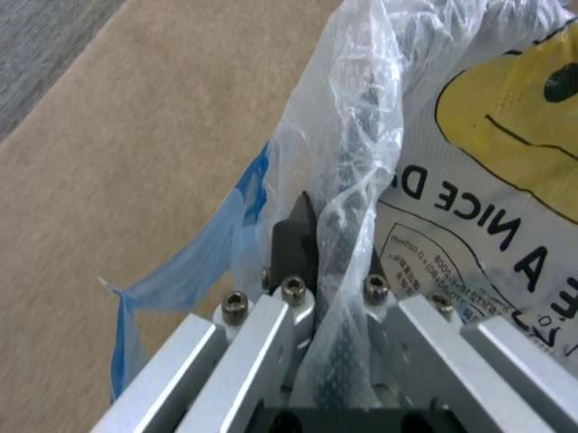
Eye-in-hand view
Estimate how far from the lens the point at (157, 341) is. A rough figure will do.
Answer: 354 mm
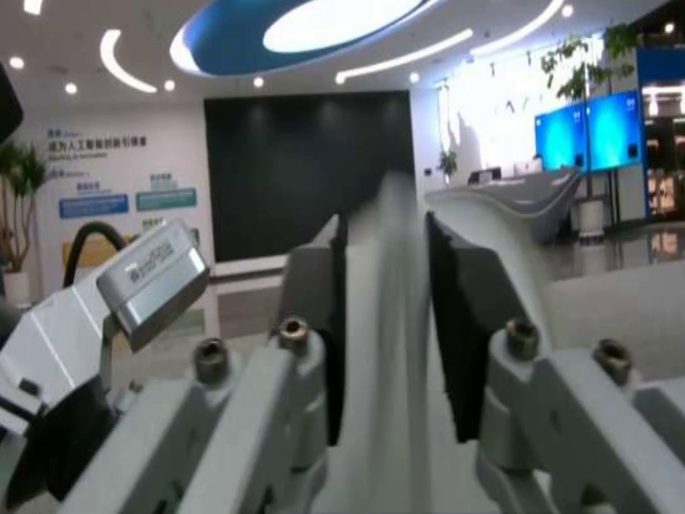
Estimate how far from the lens the point at (193, 41) is. A rough figure will do.
Answer: 5289 mm
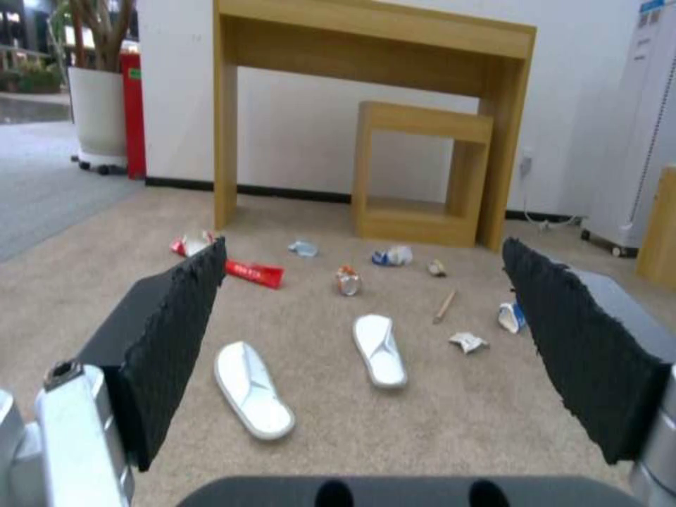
Estimate how far from the lens the point at (113, 36) is. A rough figure will do.
Answer: 2148 mm
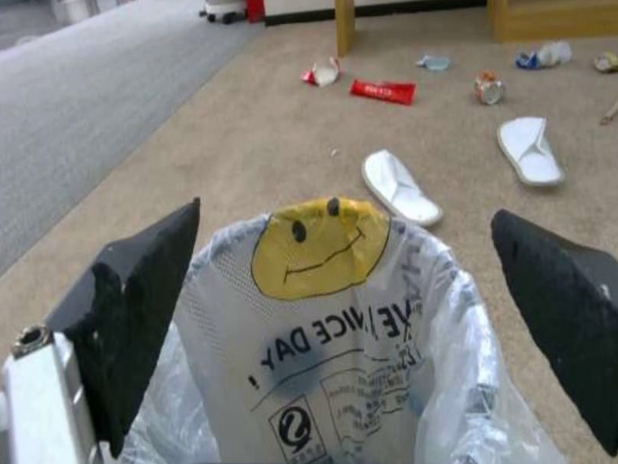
Estimate how far from the lens the point at (7, 213) is. A rough figure will do.
Answer: 1043 mm
